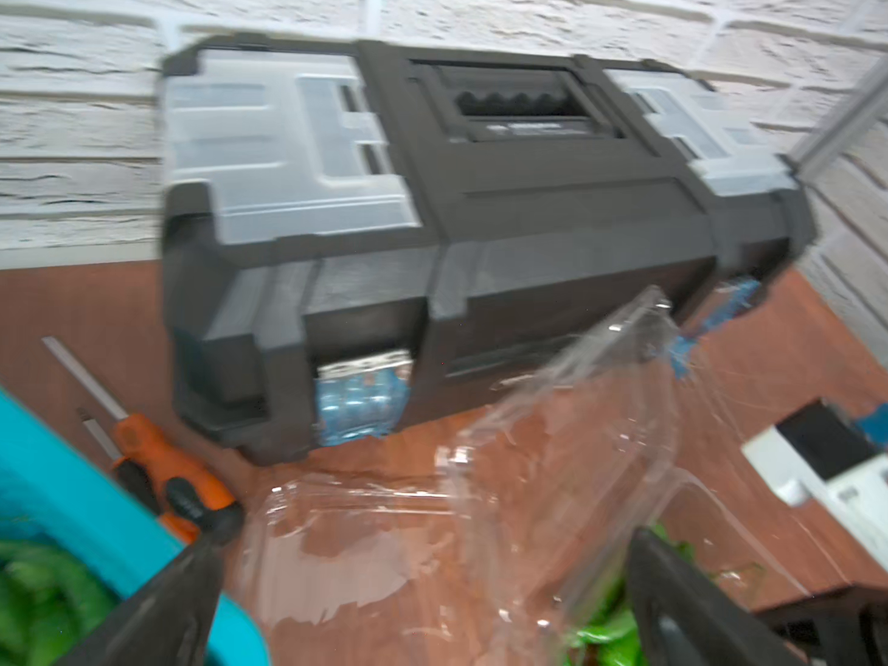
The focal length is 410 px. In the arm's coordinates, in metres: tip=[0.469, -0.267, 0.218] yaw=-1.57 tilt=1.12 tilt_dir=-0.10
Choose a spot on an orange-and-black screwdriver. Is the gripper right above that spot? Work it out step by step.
Orange-and-black screwdriver: at (169, 473)
Where the gripper would land: (363, 600)
Gap right in the image ≈ -0.123 m
Gap up in the image ≈ 0.056 m
Image right, in the arm's axes = (cos(yaw), sin(yaw)) = (cos(-1.57), sin(-1.57)) = (0.001, -1.000)
Image up, in the arm's axes = (-sin(yaw), cos(yaw)) = (1.000, 0.001)
Move = gap right · image right + gap up · image up = -0.123 · (0.001, -1.000) + 0.056 · (1.000, 0.001) = (0.056, 0.123) m
Target = tip + move = (0.469, -0.267) + (0.056, 0.123) = (0.525, -0.144) m
Distance to move = √(0.056² + 0.123²) = 0.135 m
Lined up (within 0.02 m)? 0.135 ≥ 0.02, so no
